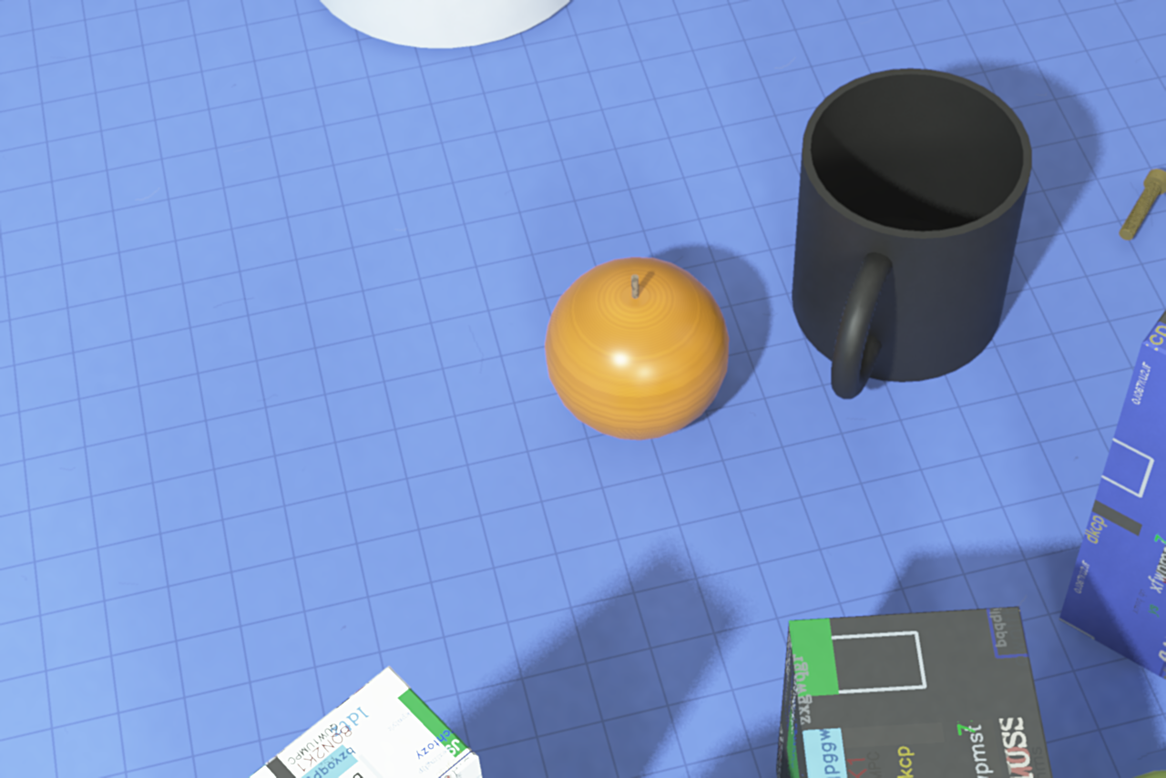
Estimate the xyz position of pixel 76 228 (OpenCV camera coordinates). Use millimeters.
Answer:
(-200, -63, 819)

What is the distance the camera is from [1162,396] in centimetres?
58.4

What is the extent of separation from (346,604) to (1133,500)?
0.872 ft

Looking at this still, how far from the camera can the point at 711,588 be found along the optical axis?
712mm

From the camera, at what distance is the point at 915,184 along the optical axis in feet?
2.573

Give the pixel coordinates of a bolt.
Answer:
(1144, 202)

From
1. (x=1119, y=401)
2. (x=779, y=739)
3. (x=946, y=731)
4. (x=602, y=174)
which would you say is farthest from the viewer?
(x=602, y=174)

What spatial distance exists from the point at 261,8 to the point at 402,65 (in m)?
0.072

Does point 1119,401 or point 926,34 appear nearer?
point 1119,401

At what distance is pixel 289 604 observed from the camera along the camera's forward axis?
2.346ft

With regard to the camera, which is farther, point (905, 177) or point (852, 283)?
point (905, 177)

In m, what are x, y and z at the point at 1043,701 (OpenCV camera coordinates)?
(0.152, 0.103, 0.683)

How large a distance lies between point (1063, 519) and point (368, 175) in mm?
304

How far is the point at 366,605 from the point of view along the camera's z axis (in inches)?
28.10

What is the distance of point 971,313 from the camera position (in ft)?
2.417

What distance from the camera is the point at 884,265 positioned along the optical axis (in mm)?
701

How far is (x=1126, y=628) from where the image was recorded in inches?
26.67

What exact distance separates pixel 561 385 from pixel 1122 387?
0.206 meters
